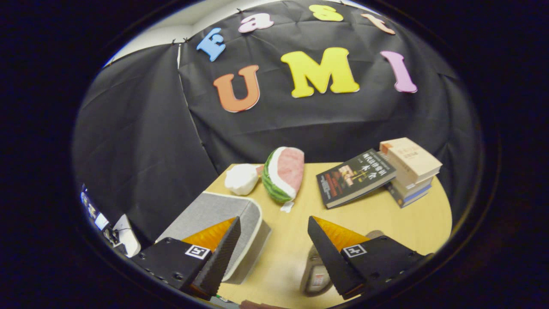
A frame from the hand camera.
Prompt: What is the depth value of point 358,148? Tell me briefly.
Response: Its depth is about 65.4 cm.

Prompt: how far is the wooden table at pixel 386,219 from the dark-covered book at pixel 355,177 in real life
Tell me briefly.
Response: Around 20.2 cm, point to point.

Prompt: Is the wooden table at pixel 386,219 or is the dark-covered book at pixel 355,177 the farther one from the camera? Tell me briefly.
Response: I think the dark-covered book.

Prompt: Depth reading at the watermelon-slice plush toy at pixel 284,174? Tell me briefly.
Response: Somewhere near 46.5 cm.

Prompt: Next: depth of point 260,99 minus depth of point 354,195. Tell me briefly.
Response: 32.5 cm behind.

